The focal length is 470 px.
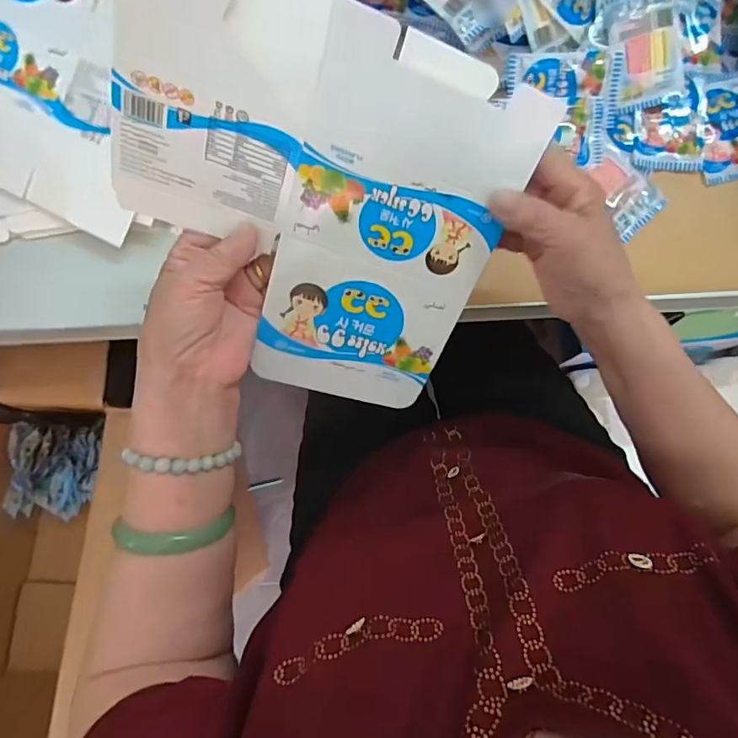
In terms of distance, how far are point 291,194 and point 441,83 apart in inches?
4.41

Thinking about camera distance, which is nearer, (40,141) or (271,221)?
(271,221)

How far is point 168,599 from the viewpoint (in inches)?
14.12

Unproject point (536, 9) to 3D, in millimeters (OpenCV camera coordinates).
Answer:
(153, -328, 400)

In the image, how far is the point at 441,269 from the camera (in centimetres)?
32.9

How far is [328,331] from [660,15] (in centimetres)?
41.6

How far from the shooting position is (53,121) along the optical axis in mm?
443

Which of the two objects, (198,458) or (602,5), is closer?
(198,458)

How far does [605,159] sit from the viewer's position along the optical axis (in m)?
0.419

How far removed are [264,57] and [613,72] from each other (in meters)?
0.340

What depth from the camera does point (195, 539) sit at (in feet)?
1.199

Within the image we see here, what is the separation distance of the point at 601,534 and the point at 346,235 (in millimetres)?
243

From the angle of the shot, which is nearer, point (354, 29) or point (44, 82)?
point (354, 29)

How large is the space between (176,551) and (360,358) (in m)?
0.190

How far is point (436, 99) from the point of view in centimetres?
26.6

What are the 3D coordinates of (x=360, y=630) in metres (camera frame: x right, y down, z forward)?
(-0.003, 0.133, 0.249)

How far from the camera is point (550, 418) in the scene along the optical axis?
1.922 feet

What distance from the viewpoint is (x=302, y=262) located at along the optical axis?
331 millimetres

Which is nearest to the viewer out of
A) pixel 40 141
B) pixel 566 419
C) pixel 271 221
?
pixel 271 221

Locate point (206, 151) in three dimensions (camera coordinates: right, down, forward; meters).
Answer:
(-0.094, -0.130, 0.289)

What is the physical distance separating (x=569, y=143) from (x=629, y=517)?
13.51 inches

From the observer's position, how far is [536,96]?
0.854ft

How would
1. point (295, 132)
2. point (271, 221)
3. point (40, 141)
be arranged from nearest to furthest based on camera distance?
point (295, 132), point (271, 221), point (40, 141)
